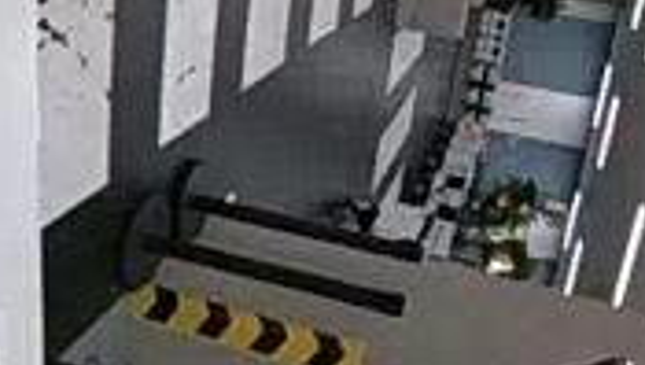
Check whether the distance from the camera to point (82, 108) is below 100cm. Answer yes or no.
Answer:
No.
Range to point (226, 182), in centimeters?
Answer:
340.4
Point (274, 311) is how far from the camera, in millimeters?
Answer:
2733
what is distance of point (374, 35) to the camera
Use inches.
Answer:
228.3
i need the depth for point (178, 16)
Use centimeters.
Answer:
255.5
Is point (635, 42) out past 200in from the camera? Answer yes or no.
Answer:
Yes.
